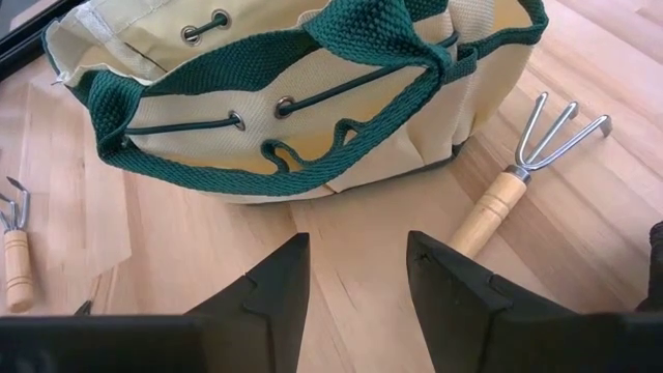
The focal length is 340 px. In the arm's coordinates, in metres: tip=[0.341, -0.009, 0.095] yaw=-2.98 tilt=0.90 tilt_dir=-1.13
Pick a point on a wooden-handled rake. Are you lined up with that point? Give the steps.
Wooden-handled rake: pixel (518, 177)
Where the gripper would land if lowered straight down: (405, 297)
Gap right in the picture ≈ 0.072 m
Gap up in the picture ≈ 0.058 m
Picture right, in the arm's axes = (cos(yaw), sin(yaw)) = (cos(-2.98), sin(-2.98)) = (-0.987, -0.161)
Picture up, in the arm's axes = (-sin(yaw), cos(yaw)) = (0.161, -0.987)
Move = gap right * picture right + gap up * picture up = 0.072 * (-0.987, -0.161) + 0.058 * (0.161, -0.987) = (-0.062, -0.069) m
Target = tip + move = (0.341, -0.009) + (-0.062, -0.069) = (0.279, -0.078) m
Length of the move = sqrt((-0.062)^2 + (-0.069)^2) = 0.093 m
Lined up (within 0.02 m)? 0.093 >= 0.02, so no
